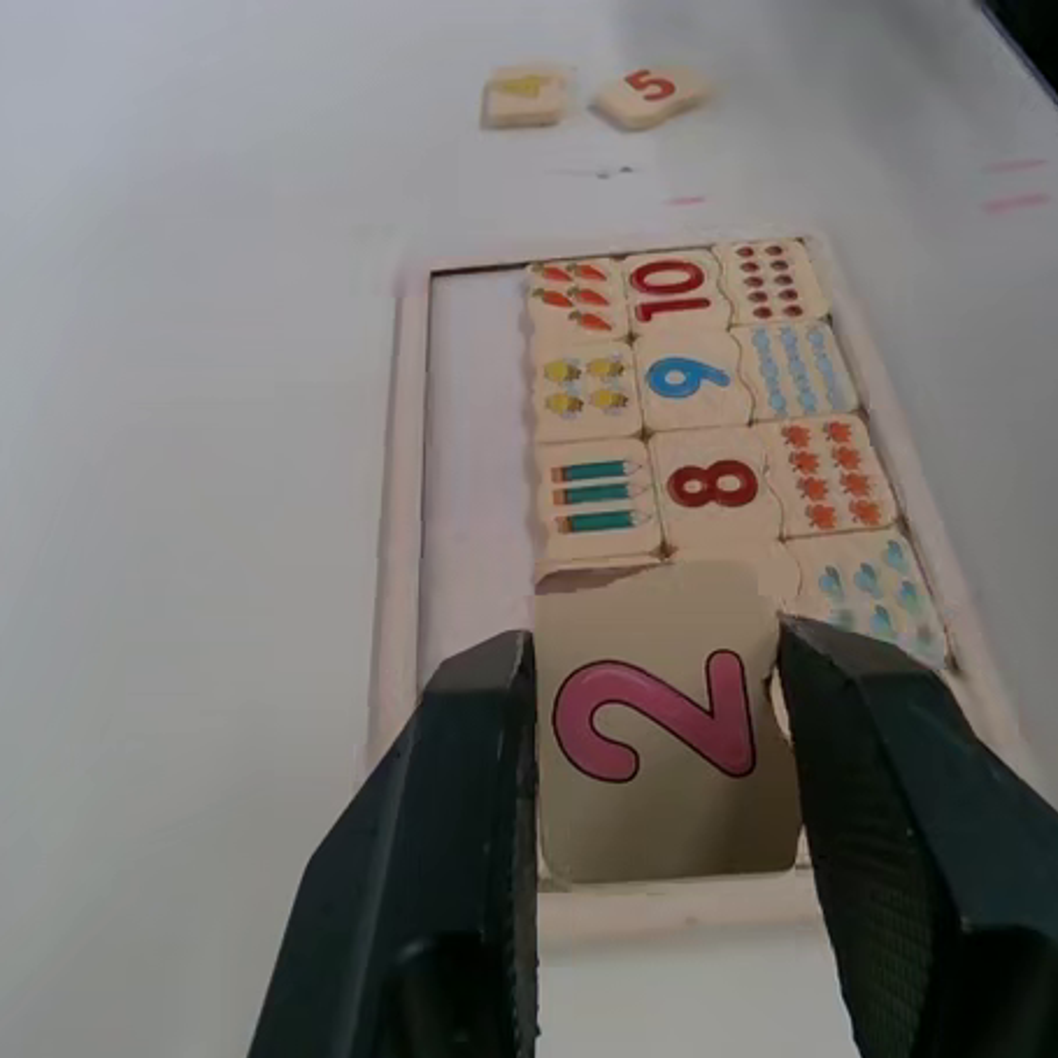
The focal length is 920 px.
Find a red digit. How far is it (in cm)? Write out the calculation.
Location: (694, 487)
Edges: (668, 482), (756, 482)
Size in the image = 756 − 668 = 88 px
Real size ≈ 2.1 cm
Depth = focal length × real size ÷ size in the image = 920 × 2.1 ÷ 88 = 22.0 cm
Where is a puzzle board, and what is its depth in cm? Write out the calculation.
Location: (749, 429)
Edges: (386, 487), (932, 505)
Size in the image = √((932 − 386)² + (505 − 487)²) = 546 px
Real size ≈ 13.0 cm
Depth = focal length × real size ÷ size in the image = 920 × 13.0 ÷ 546 = 21.9 cm
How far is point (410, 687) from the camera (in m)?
0.19
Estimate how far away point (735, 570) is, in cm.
10.2
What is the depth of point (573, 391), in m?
0.24
